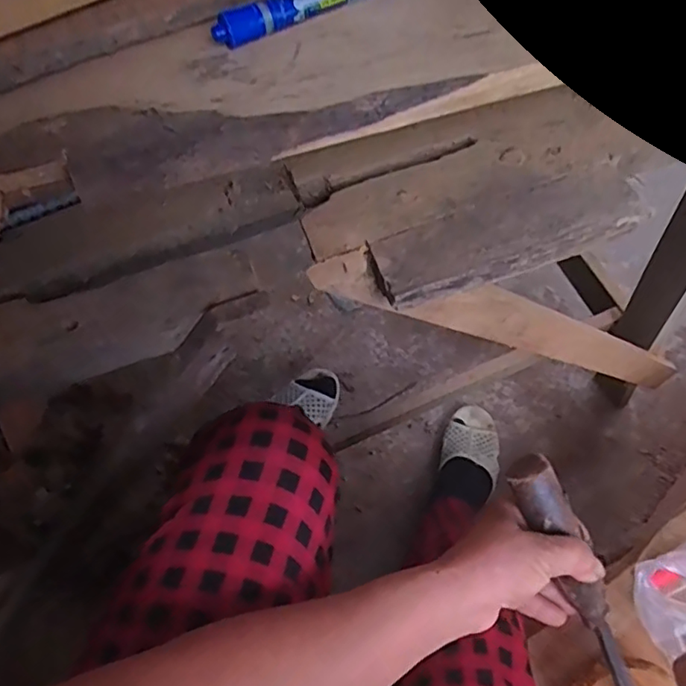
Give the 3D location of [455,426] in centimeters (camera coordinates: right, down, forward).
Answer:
(18.9, 14.0, 95.1)

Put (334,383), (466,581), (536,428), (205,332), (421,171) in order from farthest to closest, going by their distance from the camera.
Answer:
1. (536,428)
2. (334,383)
3. (421,171)
4. (205,332)
5. (466,581)

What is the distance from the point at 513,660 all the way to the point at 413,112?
380 millimetres

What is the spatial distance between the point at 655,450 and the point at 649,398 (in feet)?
0.354

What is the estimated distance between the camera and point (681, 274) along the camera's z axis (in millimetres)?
697

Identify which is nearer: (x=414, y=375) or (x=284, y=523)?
(x=284, y=523)

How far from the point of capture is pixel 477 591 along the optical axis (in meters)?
0.336

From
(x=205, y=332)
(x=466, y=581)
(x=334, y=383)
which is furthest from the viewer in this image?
(x=334, y=383)

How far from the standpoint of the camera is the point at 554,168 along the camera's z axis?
1.409 feet

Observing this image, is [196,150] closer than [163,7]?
Yes

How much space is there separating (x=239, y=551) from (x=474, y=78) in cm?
30.8

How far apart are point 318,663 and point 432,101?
0.318 meters

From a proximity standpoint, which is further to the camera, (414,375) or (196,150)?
(414,375)

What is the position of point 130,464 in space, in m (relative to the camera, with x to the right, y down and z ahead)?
(-0.164, 0.094, 0.450)

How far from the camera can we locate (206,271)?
1.347ft

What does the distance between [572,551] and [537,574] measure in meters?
0.028

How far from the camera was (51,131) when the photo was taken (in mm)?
362

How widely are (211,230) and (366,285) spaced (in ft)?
0.447

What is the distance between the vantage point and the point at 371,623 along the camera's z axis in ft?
1.009

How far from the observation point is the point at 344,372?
43.09 inches

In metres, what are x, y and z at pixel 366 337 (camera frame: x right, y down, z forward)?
(0.046, -0.011, 1.119)

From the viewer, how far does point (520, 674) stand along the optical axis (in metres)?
0.404

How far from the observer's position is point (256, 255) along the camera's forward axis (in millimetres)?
1112
